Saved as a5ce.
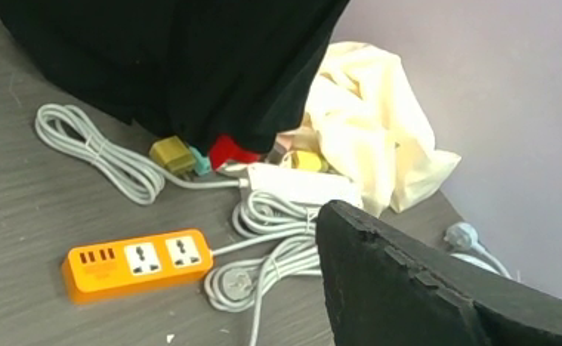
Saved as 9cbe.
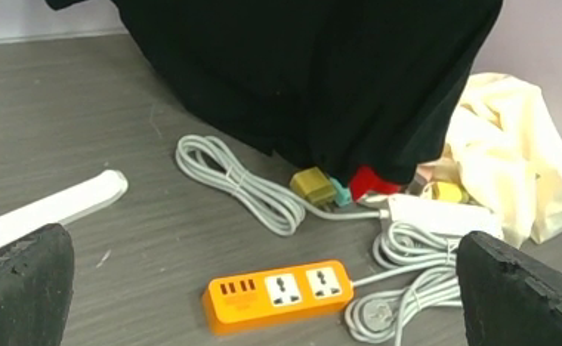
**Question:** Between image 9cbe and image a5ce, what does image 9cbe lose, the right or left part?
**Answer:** Right

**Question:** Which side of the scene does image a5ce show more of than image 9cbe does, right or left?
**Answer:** Right

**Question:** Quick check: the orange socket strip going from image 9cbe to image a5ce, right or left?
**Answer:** Left

